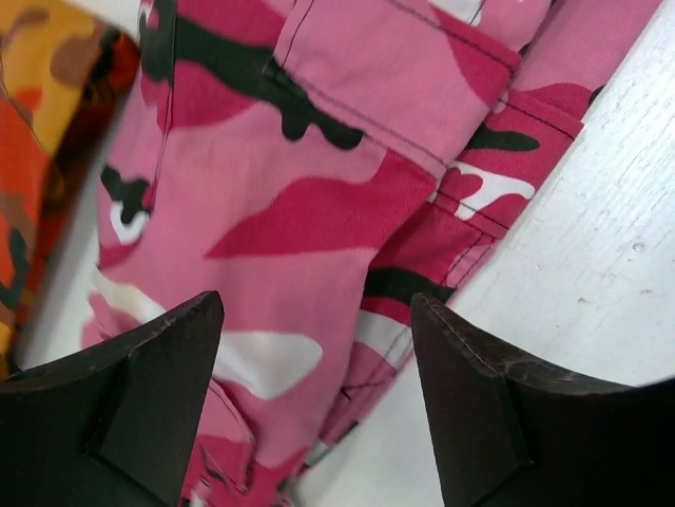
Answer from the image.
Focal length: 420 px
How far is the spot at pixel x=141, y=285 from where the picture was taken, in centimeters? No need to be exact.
Its depth is about 25 centimeters.
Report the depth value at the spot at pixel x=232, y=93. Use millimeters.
Approximately 203 millimeters.
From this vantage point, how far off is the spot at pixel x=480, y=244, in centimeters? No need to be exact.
Roughly 20 centimeters from the viewpoint.
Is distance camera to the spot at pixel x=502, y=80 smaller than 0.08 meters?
No
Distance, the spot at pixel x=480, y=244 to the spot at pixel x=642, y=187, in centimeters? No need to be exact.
Estimated: 7 centimeters.
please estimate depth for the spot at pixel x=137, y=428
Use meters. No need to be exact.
Approximately 0.09 meters.
